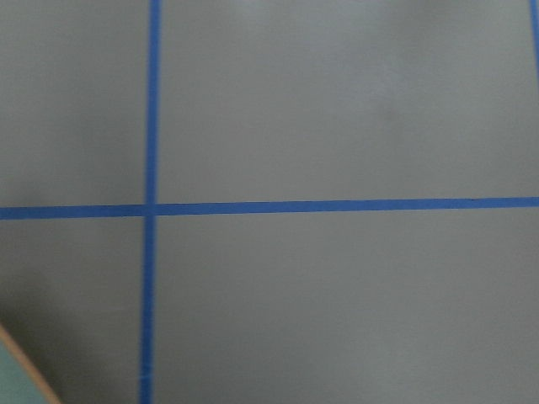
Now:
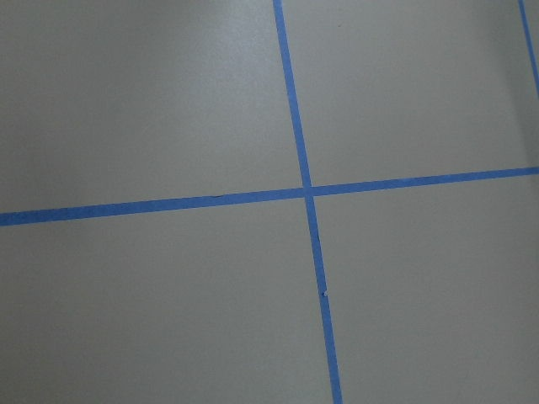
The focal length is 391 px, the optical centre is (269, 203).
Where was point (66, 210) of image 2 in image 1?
[333, 203]
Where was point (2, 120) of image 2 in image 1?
[287, 121]
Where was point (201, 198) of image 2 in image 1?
[443, 200]
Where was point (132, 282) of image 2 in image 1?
[383, 272]
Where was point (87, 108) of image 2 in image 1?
[351, 113]
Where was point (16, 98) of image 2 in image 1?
[297, 102]
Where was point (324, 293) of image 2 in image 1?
out of view
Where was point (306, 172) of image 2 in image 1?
out of view
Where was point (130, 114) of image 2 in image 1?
[385, 118]
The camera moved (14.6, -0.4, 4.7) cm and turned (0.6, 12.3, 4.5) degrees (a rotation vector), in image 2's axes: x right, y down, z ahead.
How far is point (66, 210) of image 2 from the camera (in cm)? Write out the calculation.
Same point in image 1: (333, 203)
Lens distortion: small
Corrected for the turn = (333, 203) rotated by (-0.6, -12.3, -4.5) degrees = (249, 205)
Disparity in x = 249 - 66 = 183 px
Pixels from centre = 249 - 269 = -20 px
Depth = (focal length * move right - pixels from centre * move ahead) / disparity = (391 * 14.6 - (-20) * 4.7) / 183 = (5708.6 - (-94)) / 183 = 5802.6 / 183 = 31.7 cm
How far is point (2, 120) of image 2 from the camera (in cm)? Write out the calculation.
Same point in image 1: (287, 121)
Lens distortion: small
Corrected for the turn = (287, 121) rotated by (-0.6, -12.3, -4.5) degrees = (196, 126)
Disparity in x = 196 - 2 = 194 px
Pixels from centre = 196 - 269 = -73 px
Depth = (focal length * move right - pixels from centre * move ahead) / disparity = (391 * 14.6 - (-73) * 4.7) / 194 = (5708.6 - (-343.1)) / 194 = 6051.7 / 194 = 31.2 cm
